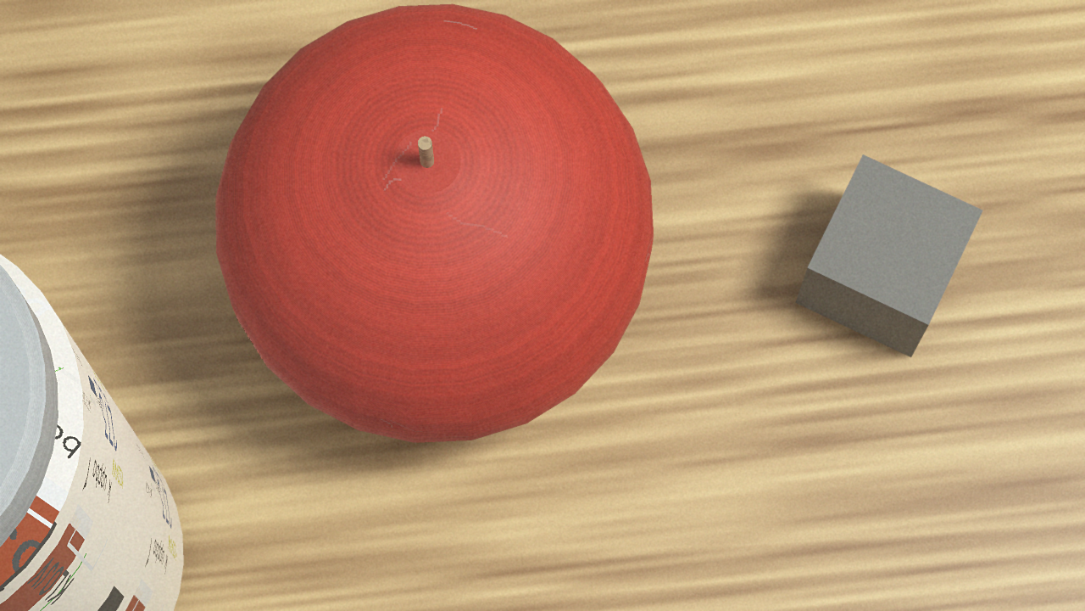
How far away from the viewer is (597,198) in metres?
0.50

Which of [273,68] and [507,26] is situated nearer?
[507,26]

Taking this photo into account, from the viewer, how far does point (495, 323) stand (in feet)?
1.61

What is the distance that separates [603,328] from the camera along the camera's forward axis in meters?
0.51

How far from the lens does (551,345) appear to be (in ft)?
1.64

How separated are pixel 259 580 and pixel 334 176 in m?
0.10

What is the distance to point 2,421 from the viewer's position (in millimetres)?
402

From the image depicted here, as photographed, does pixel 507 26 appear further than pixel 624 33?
No

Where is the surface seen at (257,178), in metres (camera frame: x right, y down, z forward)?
(-0.052, -0.023, 0.500)

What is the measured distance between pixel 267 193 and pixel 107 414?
0.06 m

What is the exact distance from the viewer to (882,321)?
0.55 meters

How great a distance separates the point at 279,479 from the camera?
21.73 inches

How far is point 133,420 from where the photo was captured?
0.56 metres

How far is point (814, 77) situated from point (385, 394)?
0.429 ft

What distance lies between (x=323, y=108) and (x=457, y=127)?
0.03 meters

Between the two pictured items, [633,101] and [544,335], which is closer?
[544,335]

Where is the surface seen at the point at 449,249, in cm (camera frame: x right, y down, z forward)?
(-1.7, -1.0, 48.6)

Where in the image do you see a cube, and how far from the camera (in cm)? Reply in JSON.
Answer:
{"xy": [887, 255], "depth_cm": 53.7}
